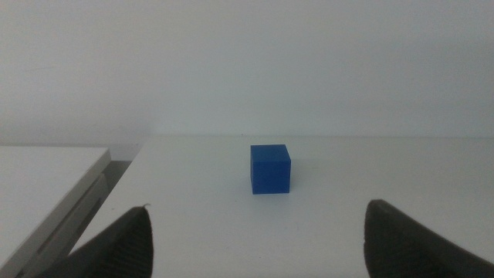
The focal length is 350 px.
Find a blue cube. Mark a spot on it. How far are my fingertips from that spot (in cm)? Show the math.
Where the fingertips would meet: at (258, 230), depth ≈ 11.9 cm
Blue cube: at (270, 157), depth ≈ 44.7 cm
Ahead = object depth - fingertip depth = 44.7 - 11.9 = 32.8 cm
Right of the fingertips ≈ 2.7 cm
Down from the fingertips ≈ -0.7 cm
Straight-line distance = √(ahead² + right² + down²) = √(32.8² + 2.7² + (-0.7)²) = 32.9 cm
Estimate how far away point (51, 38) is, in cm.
56.9
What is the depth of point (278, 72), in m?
0.586
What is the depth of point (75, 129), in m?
0.640
